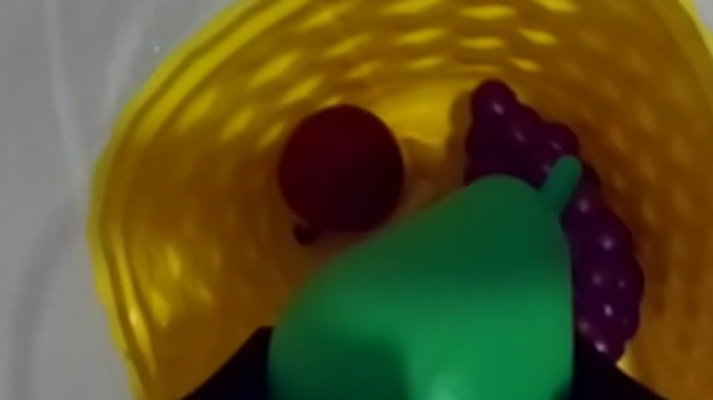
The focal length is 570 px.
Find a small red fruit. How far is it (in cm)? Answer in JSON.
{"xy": [339, 169], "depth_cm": 21.5}
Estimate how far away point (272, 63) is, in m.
0.186
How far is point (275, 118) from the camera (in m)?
0.207
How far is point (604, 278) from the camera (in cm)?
19.7
